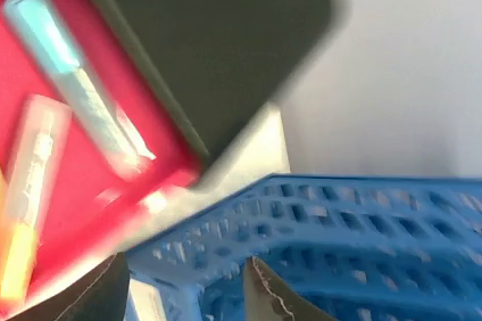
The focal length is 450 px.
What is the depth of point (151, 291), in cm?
39.8
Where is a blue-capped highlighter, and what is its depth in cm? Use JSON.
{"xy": [30, 13], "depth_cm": 25.1}
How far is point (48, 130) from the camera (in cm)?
26.3
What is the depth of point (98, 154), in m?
0.291
